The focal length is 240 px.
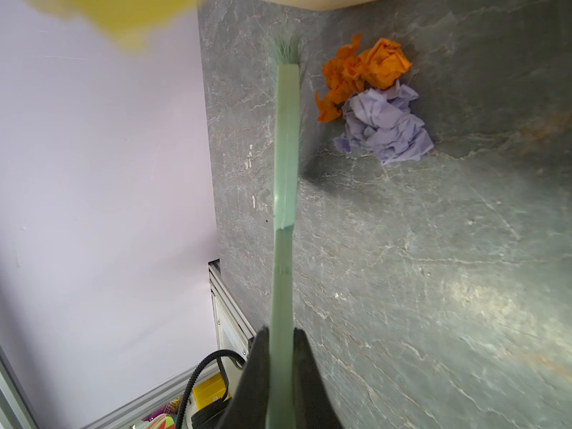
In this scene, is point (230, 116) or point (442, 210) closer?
point (442, 210)

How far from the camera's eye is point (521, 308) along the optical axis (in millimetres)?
119

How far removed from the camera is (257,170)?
30.3 cm

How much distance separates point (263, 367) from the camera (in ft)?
0.241

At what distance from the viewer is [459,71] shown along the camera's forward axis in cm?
11.7

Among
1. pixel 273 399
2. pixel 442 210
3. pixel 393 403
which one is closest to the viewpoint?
pixel 273 399

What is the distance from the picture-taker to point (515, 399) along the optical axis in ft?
0.427

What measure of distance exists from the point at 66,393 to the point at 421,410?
676mm

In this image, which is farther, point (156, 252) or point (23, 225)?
point (156, 252)

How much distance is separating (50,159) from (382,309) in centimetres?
51.1

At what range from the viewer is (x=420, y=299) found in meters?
0.161

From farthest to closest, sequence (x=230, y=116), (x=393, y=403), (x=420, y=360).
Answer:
(x=230, y=116) > (x=393, y=403) > (x=420, y=360)

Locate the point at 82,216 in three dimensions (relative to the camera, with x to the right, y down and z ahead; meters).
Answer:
(-0.367, 0.003, 0.425)

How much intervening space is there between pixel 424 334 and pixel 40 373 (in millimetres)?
675

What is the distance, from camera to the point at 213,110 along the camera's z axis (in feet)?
1.237

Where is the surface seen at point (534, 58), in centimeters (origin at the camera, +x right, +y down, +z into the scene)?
(9.9, -5.8, 9.7)

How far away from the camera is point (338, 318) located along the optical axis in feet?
0.767

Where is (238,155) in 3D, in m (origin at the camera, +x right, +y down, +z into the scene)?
(-0.067, -0.078, 0.338)

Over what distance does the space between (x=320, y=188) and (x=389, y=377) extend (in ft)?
0.503

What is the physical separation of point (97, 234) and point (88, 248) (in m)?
0.030

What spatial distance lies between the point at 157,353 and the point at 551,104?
2.456ft

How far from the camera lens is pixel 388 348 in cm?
19.2

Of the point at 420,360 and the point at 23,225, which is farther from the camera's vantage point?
the point at 23,225
